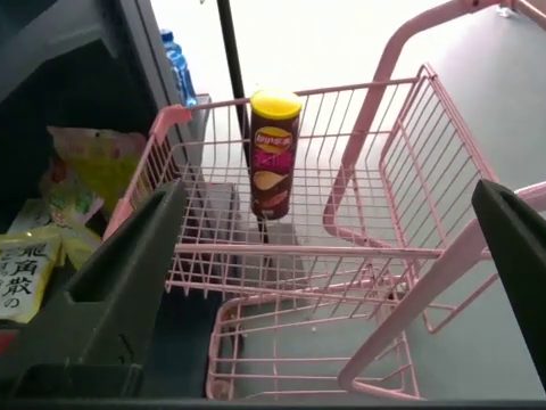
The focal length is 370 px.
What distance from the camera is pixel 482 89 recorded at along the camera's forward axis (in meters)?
1.886

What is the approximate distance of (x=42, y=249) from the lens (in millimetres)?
681

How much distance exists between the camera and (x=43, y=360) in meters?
0.067

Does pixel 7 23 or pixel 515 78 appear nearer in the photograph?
pixel 7 23

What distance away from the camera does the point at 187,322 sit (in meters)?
0.979

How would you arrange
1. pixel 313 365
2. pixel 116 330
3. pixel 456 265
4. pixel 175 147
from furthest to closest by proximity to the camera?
pixel 313 365 → pixel 175 147 → pixel 456 265 → pixel 116 330

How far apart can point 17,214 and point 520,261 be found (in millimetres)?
890

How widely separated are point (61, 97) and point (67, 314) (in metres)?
0.657

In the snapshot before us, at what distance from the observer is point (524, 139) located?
1622 millimetres

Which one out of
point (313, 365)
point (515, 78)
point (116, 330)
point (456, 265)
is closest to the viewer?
point (116, 330)

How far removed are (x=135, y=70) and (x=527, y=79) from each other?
83.16 inches

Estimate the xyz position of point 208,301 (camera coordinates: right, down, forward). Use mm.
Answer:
(-170, 259, 1012)

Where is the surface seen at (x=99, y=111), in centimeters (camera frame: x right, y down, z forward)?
(-28.8, -15.7, 64.3)

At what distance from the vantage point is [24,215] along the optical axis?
29.58 inches

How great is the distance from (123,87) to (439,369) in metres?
0.986

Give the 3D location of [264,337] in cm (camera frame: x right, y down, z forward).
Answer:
(-2.1, 35.9, 101.0)

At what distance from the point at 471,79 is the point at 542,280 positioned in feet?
7.357

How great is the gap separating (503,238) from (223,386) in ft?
2.983

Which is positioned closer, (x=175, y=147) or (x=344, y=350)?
(x=175, y=147)

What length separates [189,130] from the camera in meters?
0.733

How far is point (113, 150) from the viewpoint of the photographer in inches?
25.11

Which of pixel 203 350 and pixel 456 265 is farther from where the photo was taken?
pixel 203 350

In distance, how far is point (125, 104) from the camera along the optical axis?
632mm
